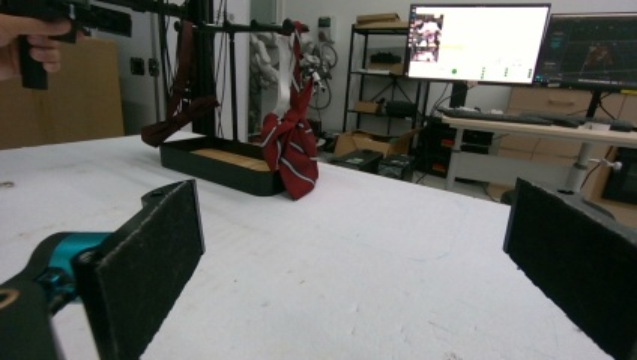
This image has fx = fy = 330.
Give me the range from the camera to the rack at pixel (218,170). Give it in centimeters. Its depth is about 39.1 centimeters.
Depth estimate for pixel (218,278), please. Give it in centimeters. About 22.0 centimeters.
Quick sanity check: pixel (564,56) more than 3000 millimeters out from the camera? No
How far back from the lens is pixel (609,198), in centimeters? The camera is 200.2 centimeters from pixel (609,198).
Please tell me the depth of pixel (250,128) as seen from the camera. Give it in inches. About 119.7 inches from the camera.
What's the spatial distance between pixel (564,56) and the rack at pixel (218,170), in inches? 68.8 inches or so.
